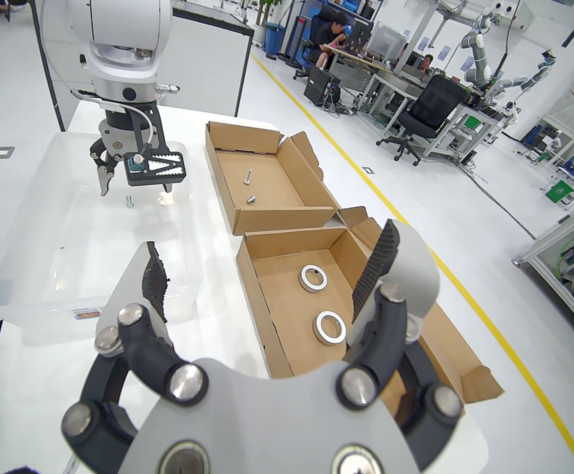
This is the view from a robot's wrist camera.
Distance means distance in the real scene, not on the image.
I want to know how far point (451,58) is from point (218,350). No need to be exact. Answer: Approx. 5.4 metres
Tell me the distance from the viewpoint to point (336,67). No need to be exact. Answer: Approx. 3.6 metres
Out of point (53,310) and point (218,350), which one is the farther away? Answer: Point (218,350)
So which is further, point (451,58) or point (331,185)? Answer: Point (451,58)
Say the depth of point (102,16). No need to be exact. Answer: Approx. 0.2 metres
Could you estimate how far point (337,57) is from the camera? No need to be exact. Answer: Approx. 3.5 metres
